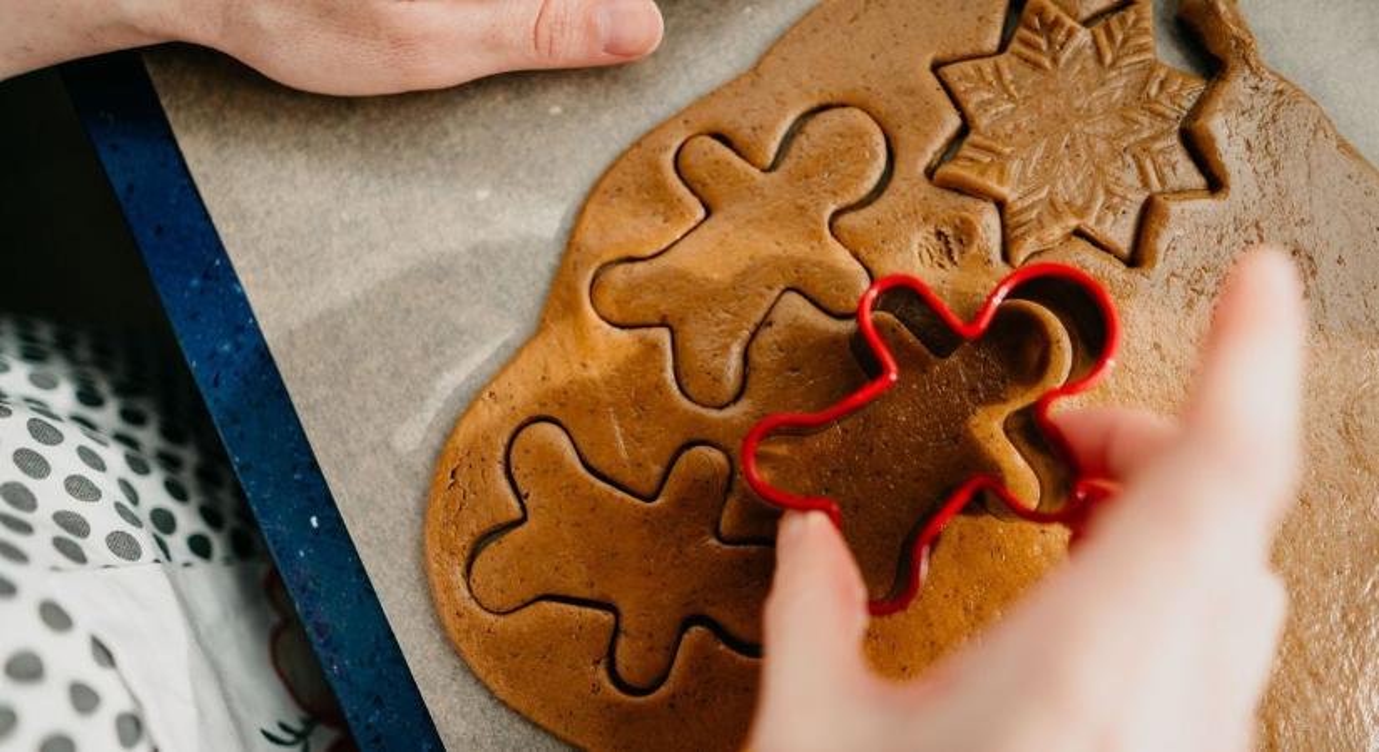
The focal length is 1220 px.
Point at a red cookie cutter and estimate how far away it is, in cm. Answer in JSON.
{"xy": [1017, 284], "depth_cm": 28.6}
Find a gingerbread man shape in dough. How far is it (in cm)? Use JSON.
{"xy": [624, 553], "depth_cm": 29.5}
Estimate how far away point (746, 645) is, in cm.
29.2
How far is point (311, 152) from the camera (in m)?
0.31
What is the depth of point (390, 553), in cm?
30.5
